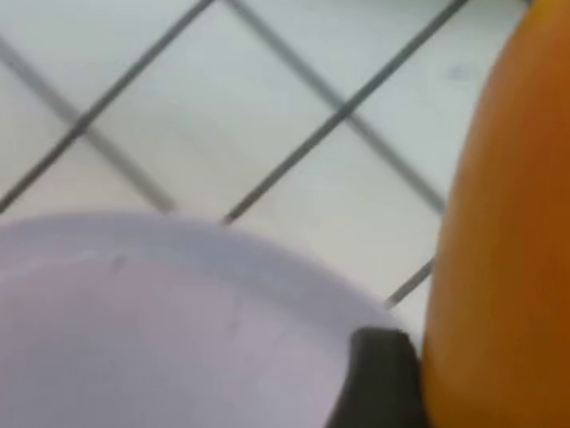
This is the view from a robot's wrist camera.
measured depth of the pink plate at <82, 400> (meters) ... 0.240
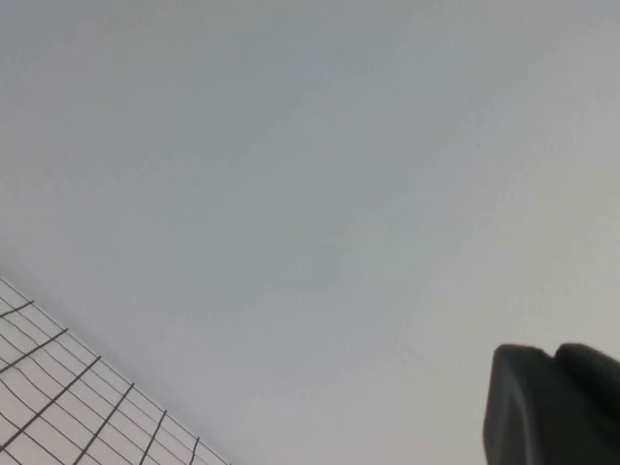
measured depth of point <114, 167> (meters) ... 0.697
